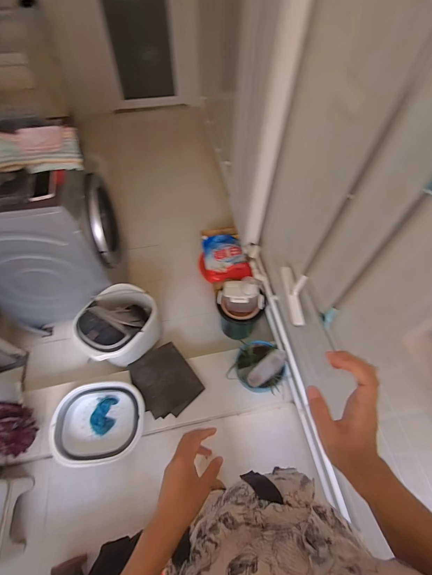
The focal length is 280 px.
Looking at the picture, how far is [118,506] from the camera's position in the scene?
1.11 metres

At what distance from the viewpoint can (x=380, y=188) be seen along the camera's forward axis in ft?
1.93

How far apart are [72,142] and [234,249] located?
952mm

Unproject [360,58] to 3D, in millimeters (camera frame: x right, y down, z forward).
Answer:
(301, -477, 578)

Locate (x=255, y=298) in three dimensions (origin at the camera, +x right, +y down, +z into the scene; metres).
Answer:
(0.189, 0.054, 1.315)

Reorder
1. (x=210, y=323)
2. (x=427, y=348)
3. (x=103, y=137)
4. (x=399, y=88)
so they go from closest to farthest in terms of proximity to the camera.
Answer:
(x=399, y=88)
(x=427, y=348)
(x=210, y=323)
(x=103, y=137)

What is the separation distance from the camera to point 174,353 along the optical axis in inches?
53.44

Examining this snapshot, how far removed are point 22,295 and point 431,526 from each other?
1.63m

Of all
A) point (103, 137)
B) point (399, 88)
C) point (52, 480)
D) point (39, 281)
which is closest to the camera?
point (399, 88)

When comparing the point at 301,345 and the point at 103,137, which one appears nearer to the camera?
the point at 301,345

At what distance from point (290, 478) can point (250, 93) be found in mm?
1175

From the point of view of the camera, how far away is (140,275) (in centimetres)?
248.8

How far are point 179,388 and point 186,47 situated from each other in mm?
2608

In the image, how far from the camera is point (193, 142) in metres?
2.49

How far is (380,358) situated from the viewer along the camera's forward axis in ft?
2.27

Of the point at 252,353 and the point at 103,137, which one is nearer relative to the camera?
the point at 252,353

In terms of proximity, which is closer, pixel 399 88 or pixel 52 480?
pixel 399 88

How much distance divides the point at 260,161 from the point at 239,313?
0.67 meters

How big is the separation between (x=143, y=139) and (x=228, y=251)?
145.9cm

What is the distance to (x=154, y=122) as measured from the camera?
245.6 cm

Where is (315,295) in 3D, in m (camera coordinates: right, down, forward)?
(0.340, 0.028, 0.948)

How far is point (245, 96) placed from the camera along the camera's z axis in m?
1.06

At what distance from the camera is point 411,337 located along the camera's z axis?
59.2 cm
